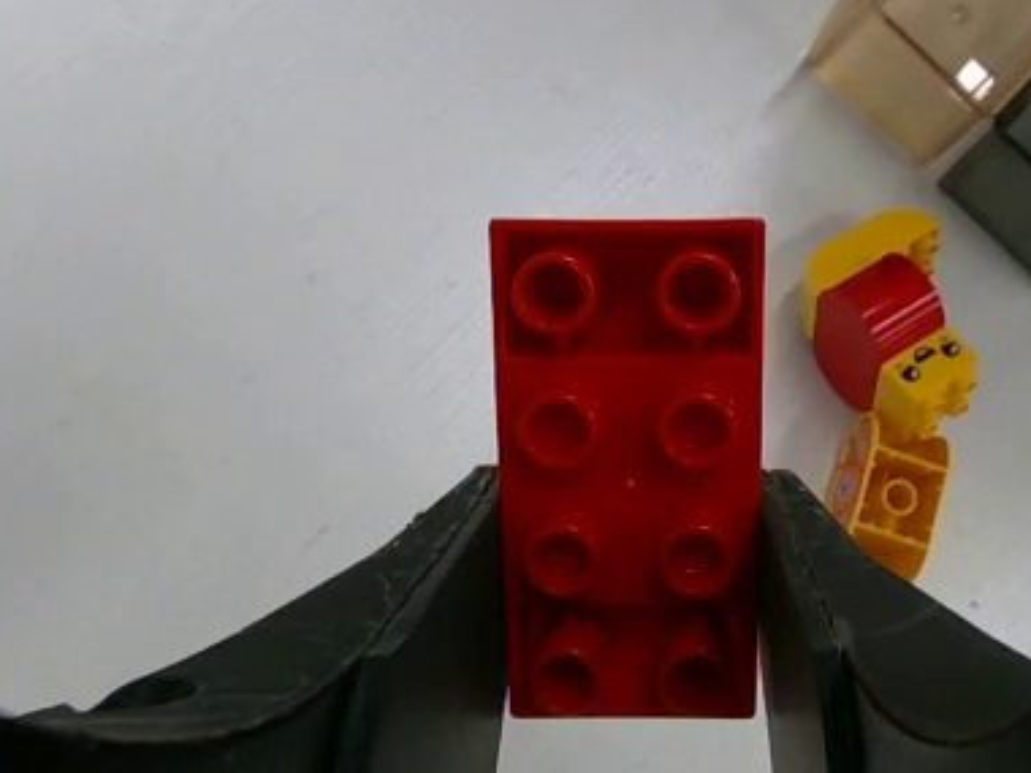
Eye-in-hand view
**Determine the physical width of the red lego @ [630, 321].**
1.2 inches.

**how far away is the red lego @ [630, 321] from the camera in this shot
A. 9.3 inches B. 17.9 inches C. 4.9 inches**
C. 4.9 inches

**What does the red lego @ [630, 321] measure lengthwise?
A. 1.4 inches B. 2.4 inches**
B. 2.4 inches

